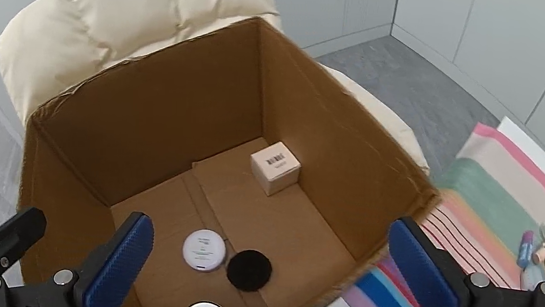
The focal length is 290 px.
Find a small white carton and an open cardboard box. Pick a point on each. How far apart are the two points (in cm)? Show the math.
Small white carton: at (275, 167), depth ≈ 38.3 cm
Open cardboard box: at (156, 125), depth ≈ 34.5 cm
Offset across the image ≈ 16.1 cm
Depth offset = 38.3 - 34.5 = 3.8 cm
Straight-line distance = √(offset across the image² + depth offset²) = √(16.1² + 3.8²) = 16.5 cm
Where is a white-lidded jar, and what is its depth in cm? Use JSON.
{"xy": [204, 250], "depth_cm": 33.7}
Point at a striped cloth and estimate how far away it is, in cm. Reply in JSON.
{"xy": [502, 214], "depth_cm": 30.7}
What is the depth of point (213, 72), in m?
0.34
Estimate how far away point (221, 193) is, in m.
0.40
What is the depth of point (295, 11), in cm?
110.5
